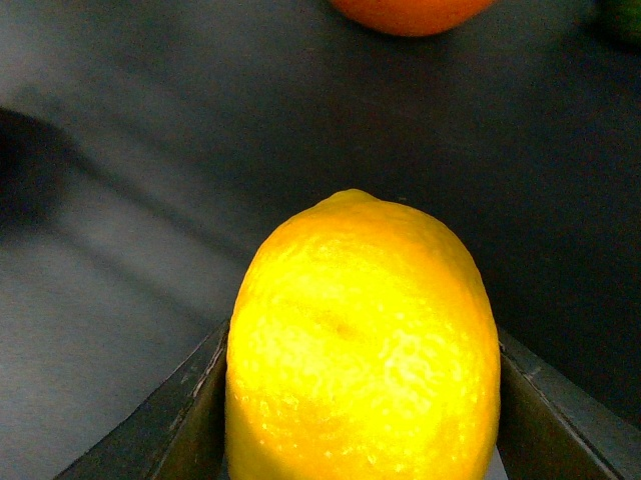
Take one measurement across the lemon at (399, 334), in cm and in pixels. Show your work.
Real span ≈ 5.2 cm
Edges: (229, 334), (497, 334)
Apparent span = 497 - 229 = 268 px
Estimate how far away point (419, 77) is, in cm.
19.3
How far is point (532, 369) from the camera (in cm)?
7.4
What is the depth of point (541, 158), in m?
0.185
